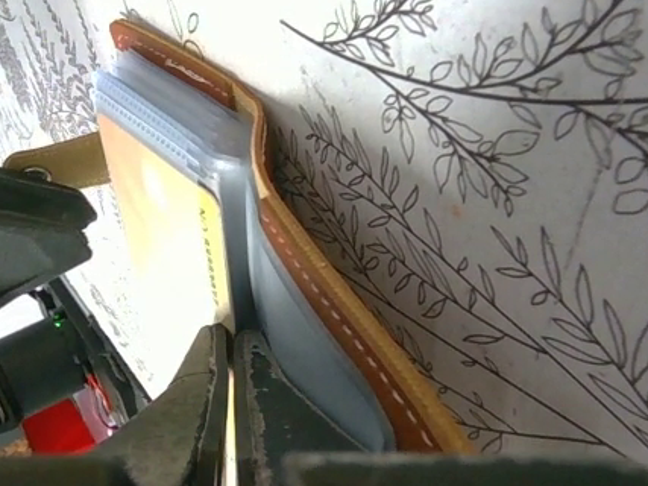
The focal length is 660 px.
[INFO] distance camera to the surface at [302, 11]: 4.3 inches
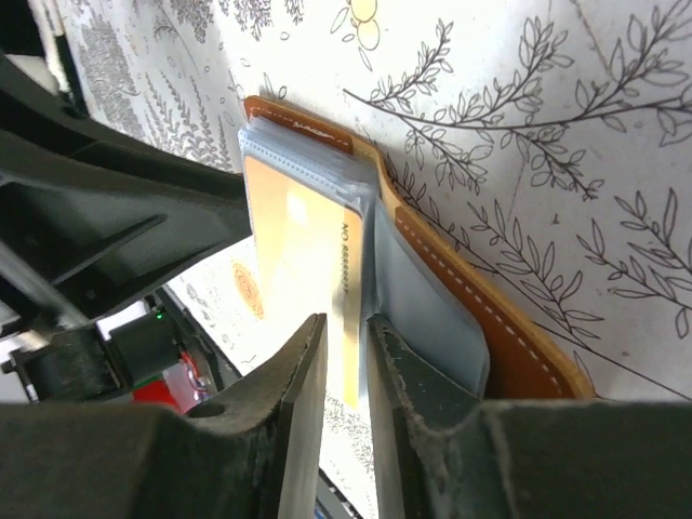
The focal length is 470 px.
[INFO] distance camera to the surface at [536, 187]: 3.9 inches
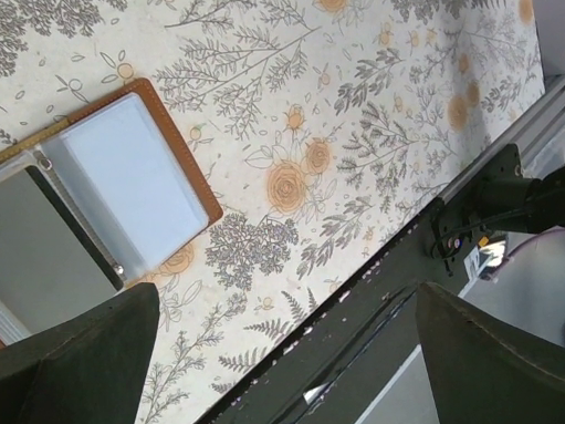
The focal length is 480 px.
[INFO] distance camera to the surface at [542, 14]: 27.4 inches
